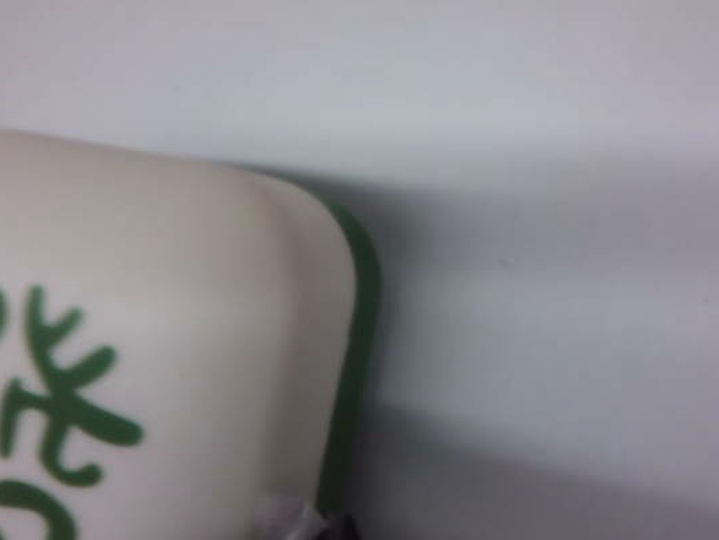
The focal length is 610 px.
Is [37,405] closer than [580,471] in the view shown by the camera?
Yes

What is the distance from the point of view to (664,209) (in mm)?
130

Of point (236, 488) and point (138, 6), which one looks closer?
point (236, 488)

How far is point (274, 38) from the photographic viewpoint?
16.6 cm

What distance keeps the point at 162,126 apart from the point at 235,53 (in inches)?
1.18

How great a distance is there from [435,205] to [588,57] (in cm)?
4.7

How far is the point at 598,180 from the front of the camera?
13.5cm

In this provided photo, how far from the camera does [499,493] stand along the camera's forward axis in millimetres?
141

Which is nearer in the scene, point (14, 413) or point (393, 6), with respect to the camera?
point (14, 413)

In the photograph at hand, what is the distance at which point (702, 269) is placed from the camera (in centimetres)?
12.6

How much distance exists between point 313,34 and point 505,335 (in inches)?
3.58

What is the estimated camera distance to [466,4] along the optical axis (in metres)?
0.147

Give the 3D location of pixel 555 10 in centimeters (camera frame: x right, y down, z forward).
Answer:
(4.4, -5.9, 14.0)

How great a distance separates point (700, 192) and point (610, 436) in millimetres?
56

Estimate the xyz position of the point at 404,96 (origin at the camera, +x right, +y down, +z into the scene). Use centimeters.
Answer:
(1.1, -4.3, 15.2)

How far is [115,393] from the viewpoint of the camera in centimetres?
9.4

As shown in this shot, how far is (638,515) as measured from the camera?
130mm
